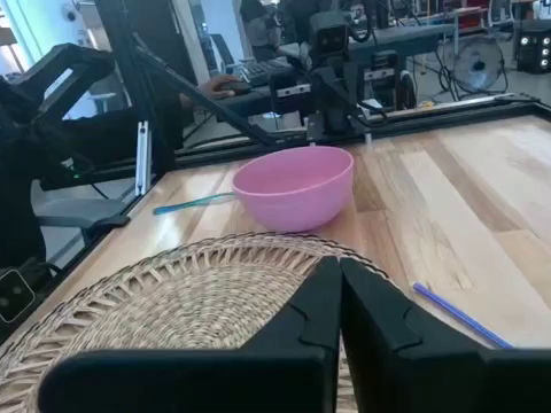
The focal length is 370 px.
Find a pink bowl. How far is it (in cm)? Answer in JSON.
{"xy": [286, 176], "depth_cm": 53.7}
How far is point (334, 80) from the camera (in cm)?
54.7
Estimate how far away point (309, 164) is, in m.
0.531
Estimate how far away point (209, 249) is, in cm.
42.4
